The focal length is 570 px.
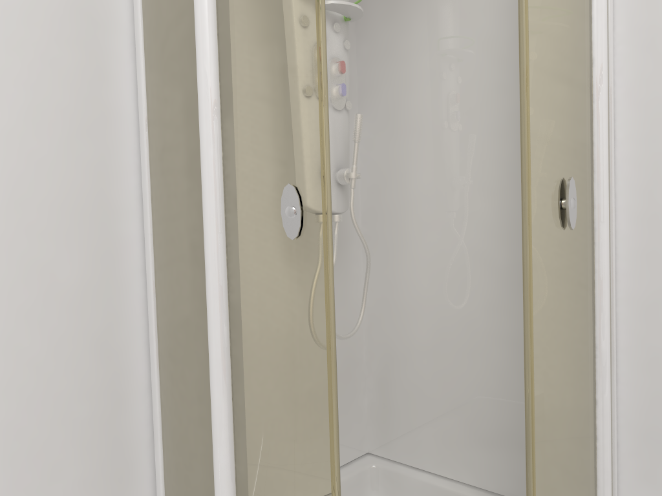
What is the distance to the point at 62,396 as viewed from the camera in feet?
4.32

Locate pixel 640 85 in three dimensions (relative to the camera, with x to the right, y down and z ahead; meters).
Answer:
(0.78, -0.41, 1.45)

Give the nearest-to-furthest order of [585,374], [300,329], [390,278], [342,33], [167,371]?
[300,329], [585,374], [167,371], [342,33], [390,278]

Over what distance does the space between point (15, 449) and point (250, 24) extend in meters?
1.03

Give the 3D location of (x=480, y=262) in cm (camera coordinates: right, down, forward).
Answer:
(46, 4, 177)

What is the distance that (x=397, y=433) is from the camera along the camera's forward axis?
2.02 m

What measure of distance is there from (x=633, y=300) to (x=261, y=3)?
117 cm

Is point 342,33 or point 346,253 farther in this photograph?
point 346,253

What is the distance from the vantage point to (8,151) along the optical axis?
123 centimetres

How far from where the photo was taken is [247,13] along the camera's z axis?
44.8 inches

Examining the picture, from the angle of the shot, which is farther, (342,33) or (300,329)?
(342,33)

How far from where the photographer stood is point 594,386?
4.30 feet

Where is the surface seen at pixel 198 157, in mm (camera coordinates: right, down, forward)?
(-284, -195, 1231)

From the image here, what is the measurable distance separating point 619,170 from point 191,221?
110cm

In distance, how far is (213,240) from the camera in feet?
3.89

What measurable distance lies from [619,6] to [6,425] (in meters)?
1.77

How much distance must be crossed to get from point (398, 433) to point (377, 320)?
1.32 ft

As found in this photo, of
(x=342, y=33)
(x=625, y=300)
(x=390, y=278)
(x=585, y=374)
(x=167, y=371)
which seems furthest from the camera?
(x=390, y=278)

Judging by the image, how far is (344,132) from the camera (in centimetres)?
171

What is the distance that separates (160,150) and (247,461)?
724mm

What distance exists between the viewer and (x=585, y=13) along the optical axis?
1255 millimetres

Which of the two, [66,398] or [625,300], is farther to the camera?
[625,300]

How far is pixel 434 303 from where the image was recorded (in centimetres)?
189
